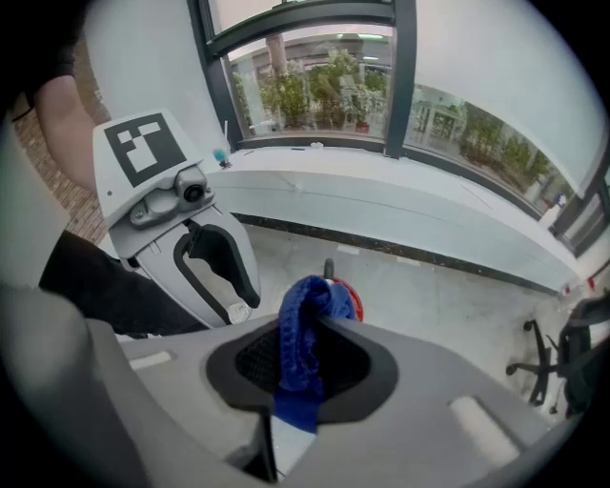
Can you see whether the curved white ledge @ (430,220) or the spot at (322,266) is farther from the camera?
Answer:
The spot at (322,266)
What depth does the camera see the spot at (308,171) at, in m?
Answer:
0.511 meters
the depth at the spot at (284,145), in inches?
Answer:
28.3 inches
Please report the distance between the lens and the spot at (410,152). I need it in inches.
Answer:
20.7 inches
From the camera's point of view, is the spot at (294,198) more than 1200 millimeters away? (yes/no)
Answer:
No
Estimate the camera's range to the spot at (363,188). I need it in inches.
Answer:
19.1 inches
